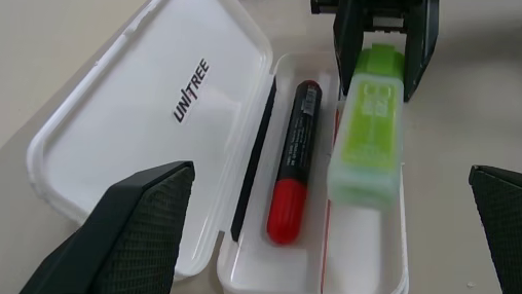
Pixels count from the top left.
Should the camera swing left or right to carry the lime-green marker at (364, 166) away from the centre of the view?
left
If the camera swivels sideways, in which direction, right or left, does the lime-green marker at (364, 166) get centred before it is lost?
right
